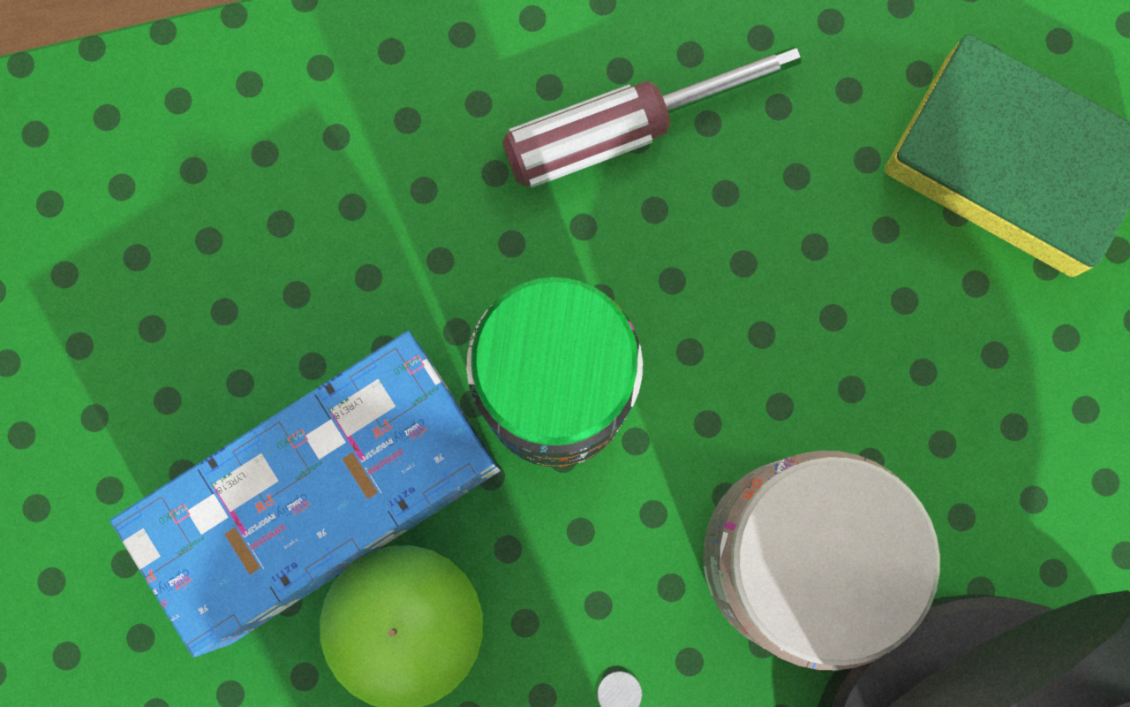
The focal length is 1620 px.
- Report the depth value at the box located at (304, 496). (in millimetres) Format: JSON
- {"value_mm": 615}
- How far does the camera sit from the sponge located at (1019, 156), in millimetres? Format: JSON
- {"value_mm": 671}
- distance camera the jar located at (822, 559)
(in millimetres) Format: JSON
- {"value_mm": 588}
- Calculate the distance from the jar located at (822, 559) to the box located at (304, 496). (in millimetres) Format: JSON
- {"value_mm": 195}
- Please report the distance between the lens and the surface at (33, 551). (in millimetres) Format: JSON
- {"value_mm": 685}
